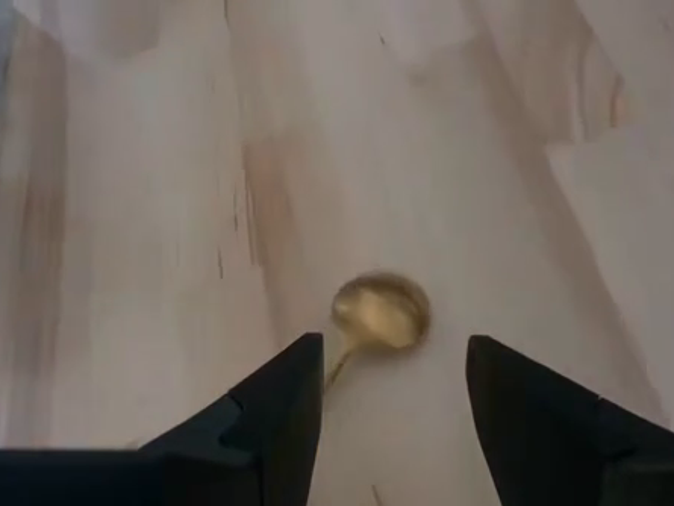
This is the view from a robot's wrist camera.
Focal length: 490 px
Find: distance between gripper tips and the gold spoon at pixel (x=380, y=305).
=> 0.095 m from the fingertips.
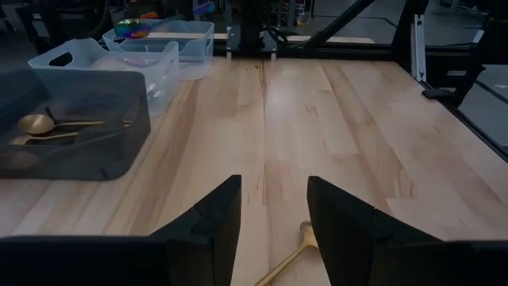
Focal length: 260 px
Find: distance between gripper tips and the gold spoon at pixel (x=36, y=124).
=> 0.417 m from the fingertips.
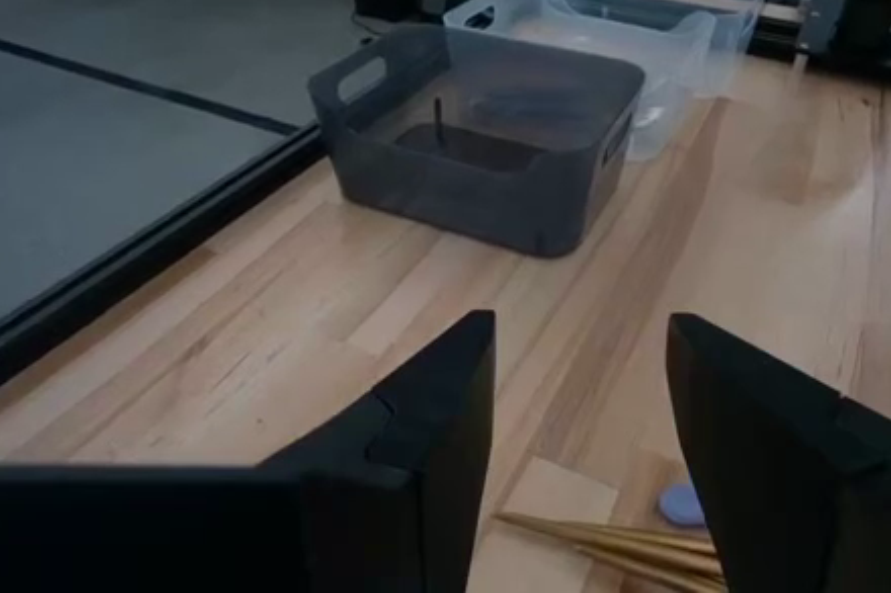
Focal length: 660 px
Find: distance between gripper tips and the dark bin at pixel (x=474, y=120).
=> 0.437 m from the fingertips.
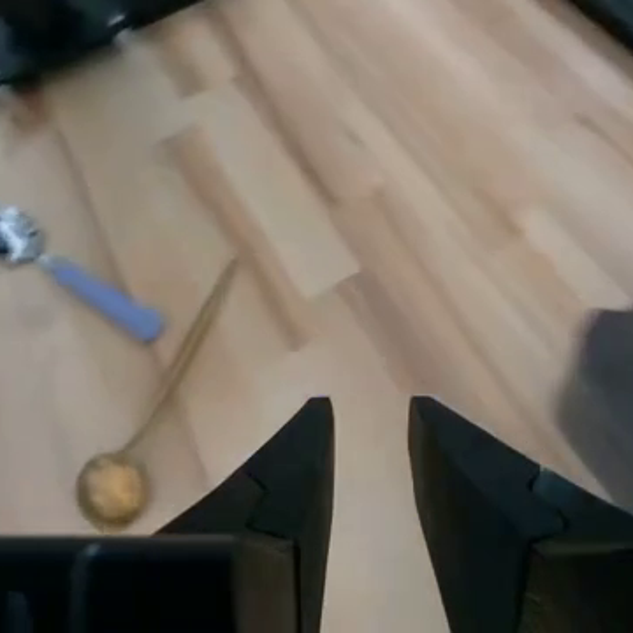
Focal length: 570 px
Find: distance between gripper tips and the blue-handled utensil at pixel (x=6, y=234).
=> 0.361 m from the fingertips.
